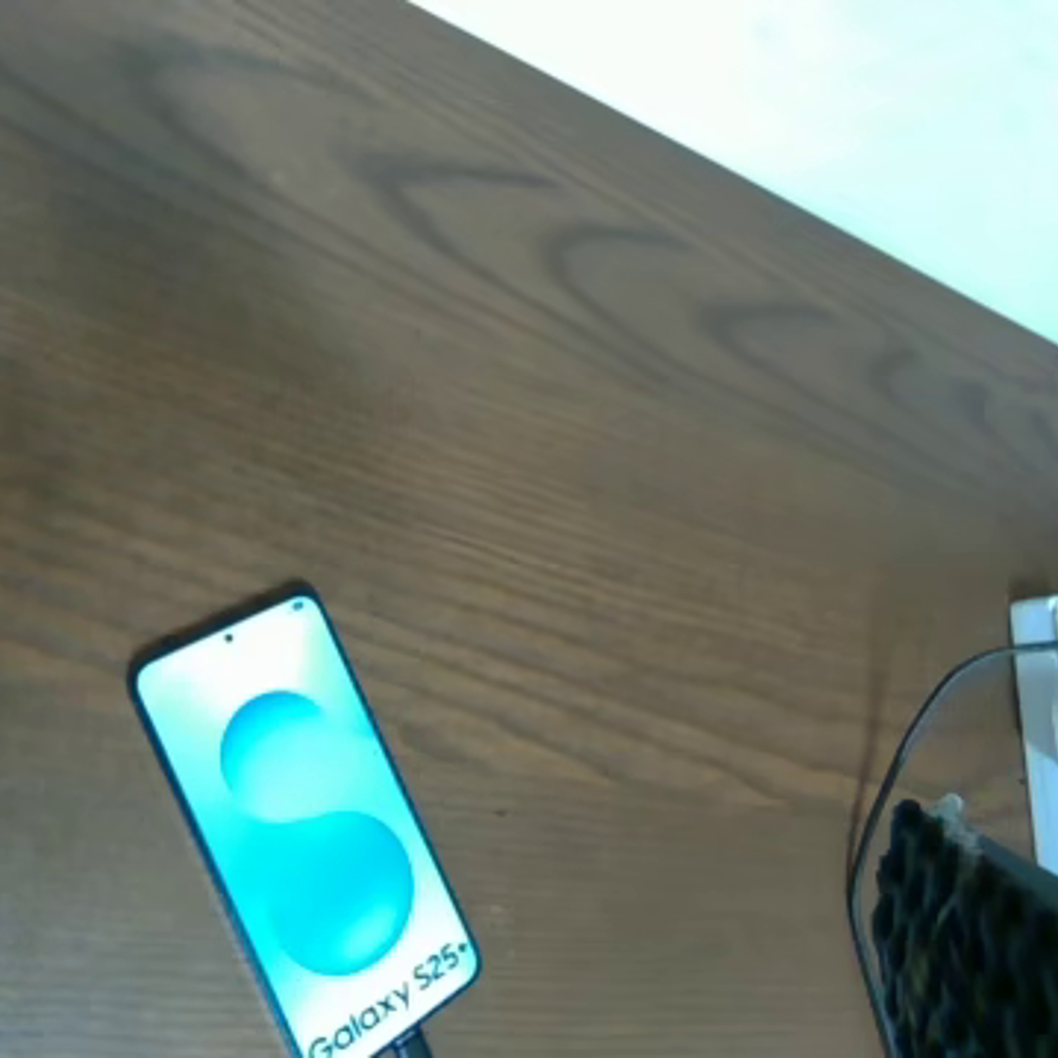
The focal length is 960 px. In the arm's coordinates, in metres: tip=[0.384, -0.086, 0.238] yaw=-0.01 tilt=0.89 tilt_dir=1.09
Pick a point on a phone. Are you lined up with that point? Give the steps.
Phone: at (248, 692)
Spot straight below the gripper: (40, 841)
Offset right in the image ≈ 0.060 m
Offset up in the image ≈ 0.051 m
Image right, in the arm's axes = (cos(yaw), sin(yaw)) = (cos(-0.01), sin(-0.01)) = (1.000, -0.010)
Image up, in the arm's axes = (-sin(yaw), cos(yaw)) = (0.010, 1.000)
Move = offset right × image right + offset up × image up = 0.060 × (1.000, -0.010) + 0.051 × (0.010, 1.000) = (0.061, 0.050) m
Target = tip + move = (0.384, -0.086) + (0.061, 0.050) = (0.445, -0.036) m
Length of the move = √(0.061² + 0.050²) = 0.079 m
Lined up (within 0.02 m)? 0.079 ≥ 0.02, so no
